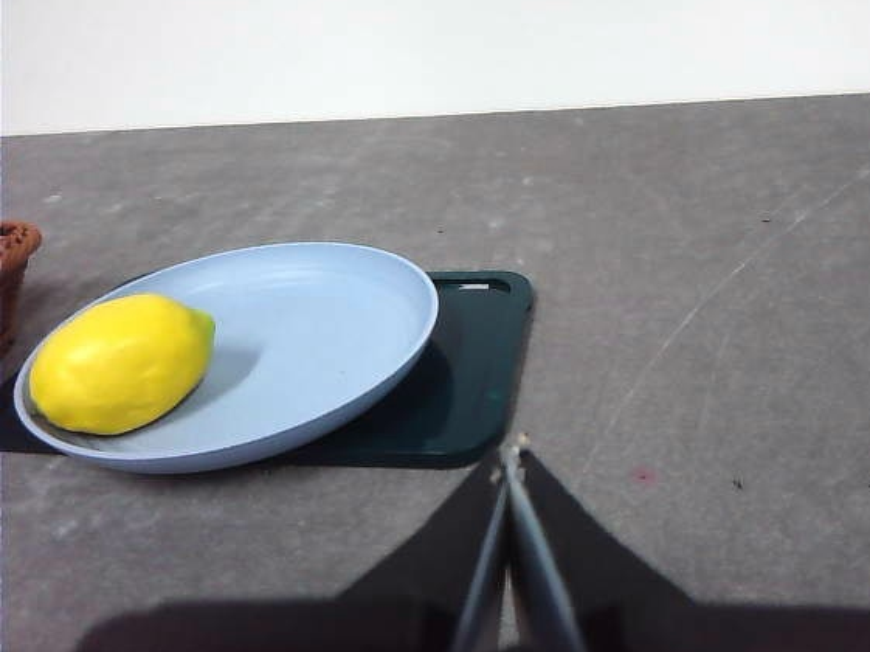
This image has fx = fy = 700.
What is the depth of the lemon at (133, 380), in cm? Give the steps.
Real size ≈ 5.8 cm
Endpoints: (90, 308), (157, 420)
Size in pixels = √((157 − 90)² + (420 − 308)²) = 131 px
Depth = focal length × real size ÷ size in pixels = 700 × 5.8 ÷ 131 = 31.0 cm
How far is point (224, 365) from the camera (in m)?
0.36
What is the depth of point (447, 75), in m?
0.73
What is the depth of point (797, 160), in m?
0.56
